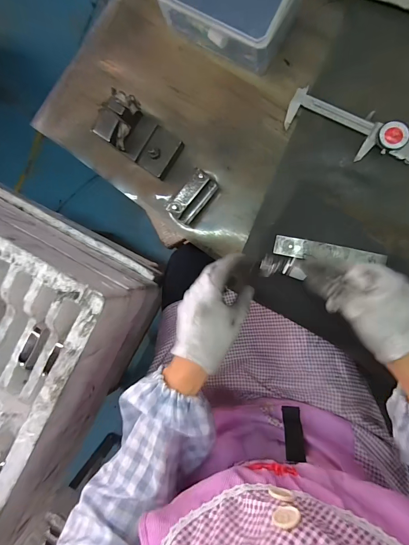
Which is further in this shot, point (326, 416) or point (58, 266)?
point (326, 416)

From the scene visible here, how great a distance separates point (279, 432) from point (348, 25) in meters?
0.560

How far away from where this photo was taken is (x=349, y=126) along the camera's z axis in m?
0.421

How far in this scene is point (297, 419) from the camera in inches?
15.79

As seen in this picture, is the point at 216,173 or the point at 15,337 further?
the point at 216,173

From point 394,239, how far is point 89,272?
40.9 cm

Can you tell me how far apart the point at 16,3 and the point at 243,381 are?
7.096 ft

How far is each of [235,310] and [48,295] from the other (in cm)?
22.2

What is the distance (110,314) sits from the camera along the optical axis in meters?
0.375

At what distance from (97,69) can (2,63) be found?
1.274m

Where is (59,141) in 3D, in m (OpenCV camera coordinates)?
(-0.229, -0.207, 0.486)

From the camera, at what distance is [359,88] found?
0.422m

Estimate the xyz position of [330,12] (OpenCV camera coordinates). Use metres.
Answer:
(0.174, -0.362, 0.428)

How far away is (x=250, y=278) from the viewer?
442mm

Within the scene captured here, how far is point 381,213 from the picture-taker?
0.413m

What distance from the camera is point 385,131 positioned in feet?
1.327

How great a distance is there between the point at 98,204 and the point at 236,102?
1.056 m

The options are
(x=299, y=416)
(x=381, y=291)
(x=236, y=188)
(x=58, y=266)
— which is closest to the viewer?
(x=381, y=291)

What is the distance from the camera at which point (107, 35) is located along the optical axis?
1.585ft

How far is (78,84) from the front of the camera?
482mm

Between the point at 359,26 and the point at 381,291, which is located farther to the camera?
the point at 359,26

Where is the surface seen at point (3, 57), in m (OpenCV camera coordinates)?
(-0.871, -0.930, 1.334)

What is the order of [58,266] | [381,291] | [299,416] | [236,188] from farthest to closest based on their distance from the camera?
[236,188], [299,416], [58,266], [381,291]
